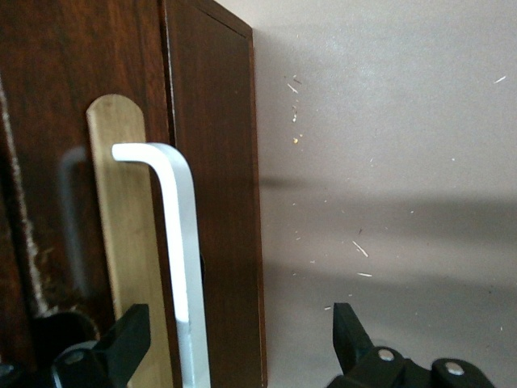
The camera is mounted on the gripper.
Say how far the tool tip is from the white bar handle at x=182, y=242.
2.5 in
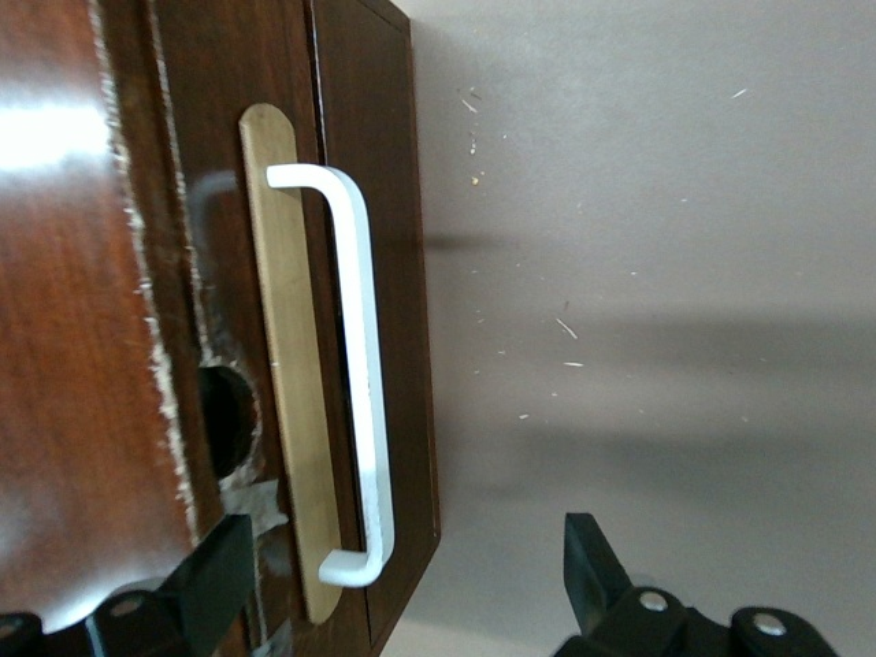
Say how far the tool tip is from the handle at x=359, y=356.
2.4 in
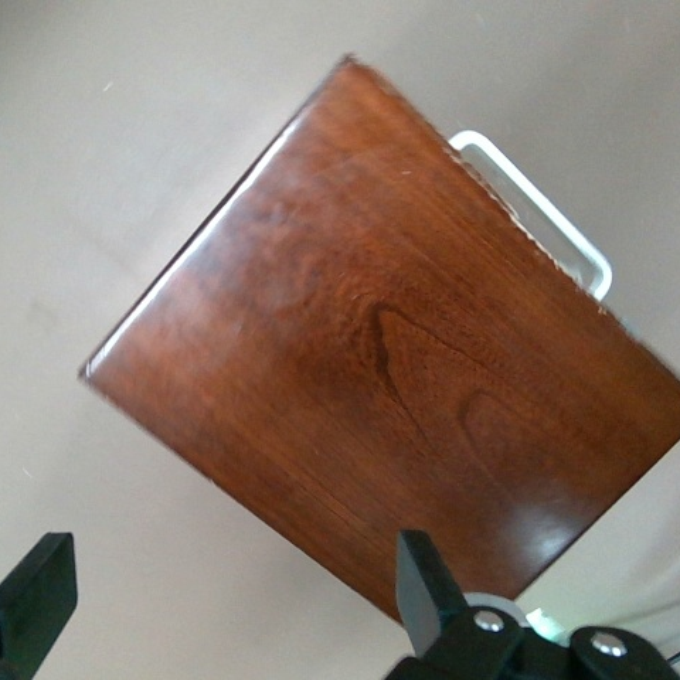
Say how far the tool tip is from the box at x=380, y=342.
8.4 in
